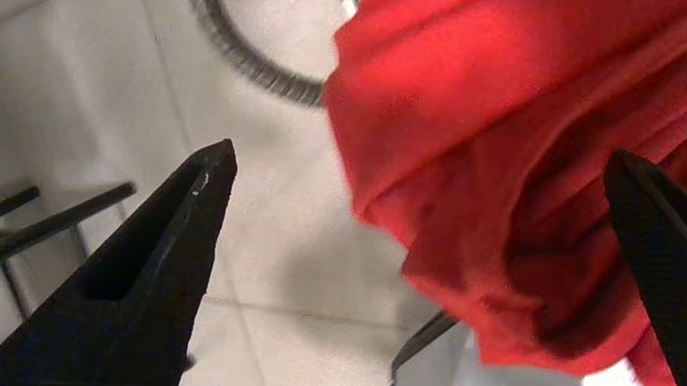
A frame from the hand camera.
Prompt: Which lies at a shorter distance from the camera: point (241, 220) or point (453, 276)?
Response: Point (453, 276).

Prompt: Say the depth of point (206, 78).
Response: 0.822 m.

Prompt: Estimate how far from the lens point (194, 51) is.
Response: 0.817 m.

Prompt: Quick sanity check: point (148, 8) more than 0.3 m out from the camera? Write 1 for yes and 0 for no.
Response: 1

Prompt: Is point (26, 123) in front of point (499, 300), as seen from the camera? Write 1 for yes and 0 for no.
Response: 0

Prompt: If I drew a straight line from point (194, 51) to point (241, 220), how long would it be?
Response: 0.293 m.

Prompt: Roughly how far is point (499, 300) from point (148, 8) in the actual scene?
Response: 0.839 m.

